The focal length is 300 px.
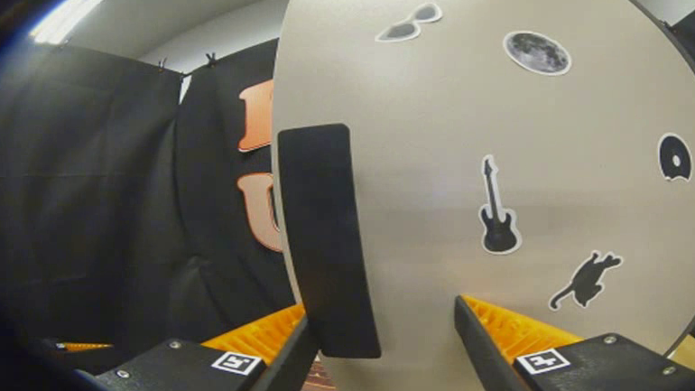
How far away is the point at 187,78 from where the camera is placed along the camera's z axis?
3.400ft

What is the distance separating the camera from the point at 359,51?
0.141m

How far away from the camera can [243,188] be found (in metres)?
0.969

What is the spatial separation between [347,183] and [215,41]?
2.235 metres

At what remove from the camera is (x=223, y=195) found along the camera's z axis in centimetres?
98.6

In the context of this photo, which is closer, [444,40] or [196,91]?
[444,40]

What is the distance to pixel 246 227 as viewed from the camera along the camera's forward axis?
980 millimetres

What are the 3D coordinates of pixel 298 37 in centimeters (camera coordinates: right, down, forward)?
(-3.3, -10.6, 14.7)

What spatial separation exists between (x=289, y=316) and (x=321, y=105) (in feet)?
0.389

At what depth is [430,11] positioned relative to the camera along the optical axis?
13.4cm

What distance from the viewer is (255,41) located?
162.5 centimetres

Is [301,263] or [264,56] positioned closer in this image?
[301,263]

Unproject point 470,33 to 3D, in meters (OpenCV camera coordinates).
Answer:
(0.066, -0.105, 0.129)

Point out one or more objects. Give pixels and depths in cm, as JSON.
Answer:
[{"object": "upright handle", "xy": [326, 238], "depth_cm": 11.4}]

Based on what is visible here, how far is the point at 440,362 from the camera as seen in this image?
0.136 meters

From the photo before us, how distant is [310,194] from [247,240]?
37.37 inches

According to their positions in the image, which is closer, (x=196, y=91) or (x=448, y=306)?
(x=448, y=306)

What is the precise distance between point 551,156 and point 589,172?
0.091 feet
